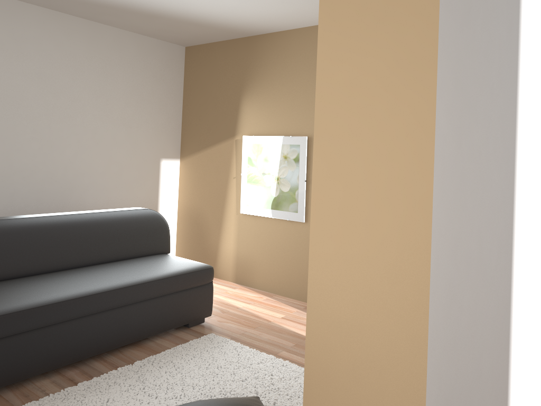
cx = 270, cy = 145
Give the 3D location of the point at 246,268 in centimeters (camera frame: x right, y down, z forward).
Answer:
(-24, 128, 483)

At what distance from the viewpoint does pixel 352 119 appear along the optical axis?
0.92 meters

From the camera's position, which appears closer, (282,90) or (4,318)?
(4,318)

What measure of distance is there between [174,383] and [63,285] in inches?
37.5

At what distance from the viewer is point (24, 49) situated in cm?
412

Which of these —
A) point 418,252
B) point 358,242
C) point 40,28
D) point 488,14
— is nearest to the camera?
point 418,252

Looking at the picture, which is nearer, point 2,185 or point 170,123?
point 2,185

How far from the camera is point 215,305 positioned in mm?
4182

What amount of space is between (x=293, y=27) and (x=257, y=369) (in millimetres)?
3056

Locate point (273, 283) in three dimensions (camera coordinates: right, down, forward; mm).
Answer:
(29, 1365, 4614)

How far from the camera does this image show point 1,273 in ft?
9.85

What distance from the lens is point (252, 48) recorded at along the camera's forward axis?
16.2 feet

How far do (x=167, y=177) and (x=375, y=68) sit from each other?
476 centimetres

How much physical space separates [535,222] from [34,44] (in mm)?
4151

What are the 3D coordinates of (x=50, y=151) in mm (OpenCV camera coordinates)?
(-2045, 56, 4321)

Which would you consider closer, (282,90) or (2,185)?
(2,185)

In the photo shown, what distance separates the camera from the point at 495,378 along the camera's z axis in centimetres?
122

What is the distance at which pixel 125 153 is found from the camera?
4.95 meters

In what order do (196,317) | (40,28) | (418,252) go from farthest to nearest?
(40,28)
(196,317)
(418,252)

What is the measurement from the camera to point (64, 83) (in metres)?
4.41

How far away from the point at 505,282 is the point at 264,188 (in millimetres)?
3487

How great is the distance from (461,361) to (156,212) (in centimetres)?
353

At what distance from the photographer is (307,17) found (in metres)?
4.19
